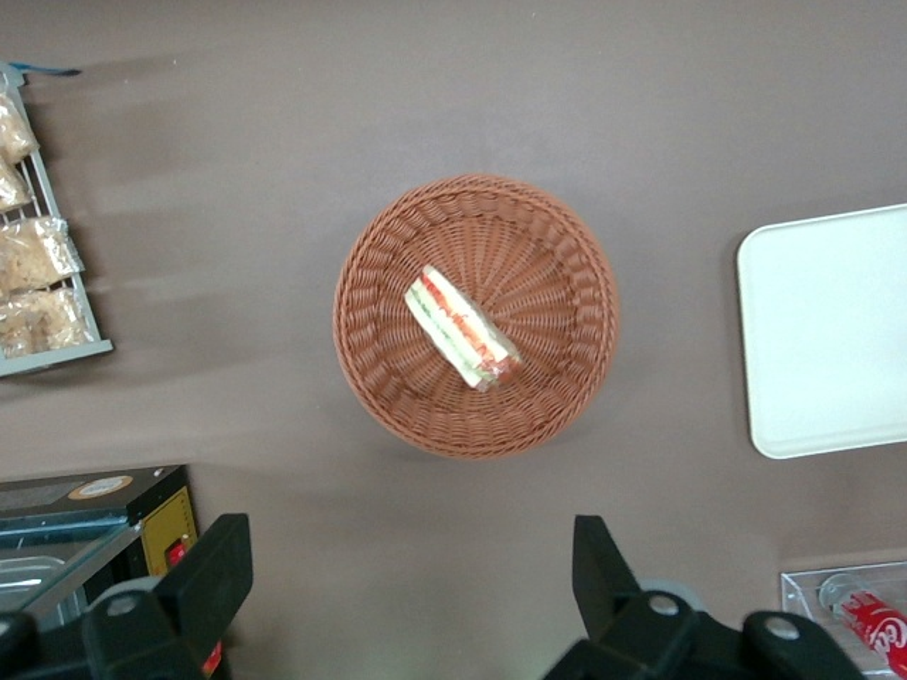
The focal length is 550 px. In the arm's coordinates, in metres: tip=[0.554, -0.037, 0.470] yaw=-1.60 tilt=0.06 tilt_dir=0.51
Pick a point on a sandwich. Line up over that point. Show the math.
Sandwich: at (459, 327)
Where the gripper would land: (453, 359)
Gap right in the picture ≈ 0.005 m
Gap up in the picture ≈ 0.028 m
Picture right, in the arm's axes = (cos(yaw), sin(yaw)) = (cos(-1.60), sin(-1.60)) = (-0.029, -1.000)
Picture up, in the arm's axes = (-sin(yaw), cos(yaw)) = (1.000, -0.029)
Move = gap right × picture right + gap up × picture up = 0.005 × (-0.029, -1.000) + 0.028 × (1.000, -0.029) = (0.028, -0.006) m
New position = tip + move = (0.554, -0.037) + (0.028, -0.006) = (0.582, -0.043) m
Length of the move = √(0.028² + (-0.006)²) = 0.029 m
Lined up before the move (within 0.02 m)? 0.029 ≥ 0.02, so no
